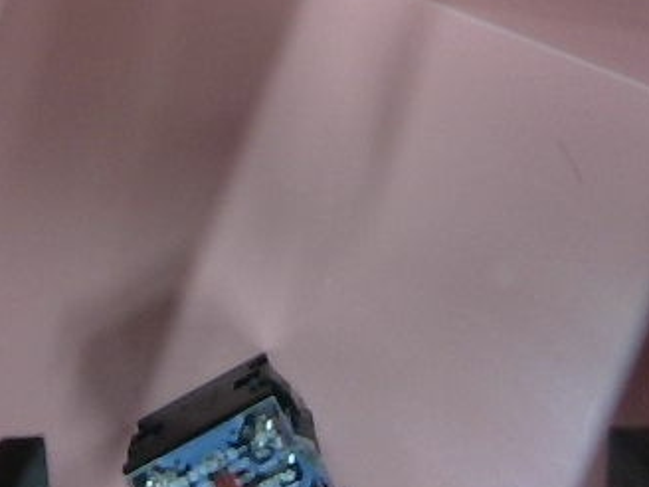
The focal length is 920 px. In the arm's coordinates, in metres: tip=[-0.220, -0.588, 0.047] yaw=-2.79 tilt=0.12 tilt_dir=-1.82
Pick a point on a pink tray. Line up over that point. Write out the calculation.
Pink tray: pixel (141, 26)
Going straight down, the gripper lands at: (306, 413)
Gap right in the picture ~ -0.032 m
Gap up in the picture ~ 0.079 m
Picture right, in the arm's axes = (cos(yaw), sin(yaw)) = (cos(-2.79), sin(-2.79)) = (-0.939, -0.344)
Picture up, in the arm's axes = (-sin(yaw), cos(yaw)) = (0.344, -0.939)
Move = gap right * picture right + gap up * picture up = -0.032 * (-0.939, -0.344) + 0.079 * (0.344, -0.939) = (0.057, -0.063) m
Target = tip + move = (-0.220, -0.588) + (0.057, -0.063) = (-0.163, -0.651) m
Distance to move = sqrt(0.057**2 + (-0.063)**2) = 0.085 m
Already lined up (within 0.02 m)? 0.085 >= 0.02, so no
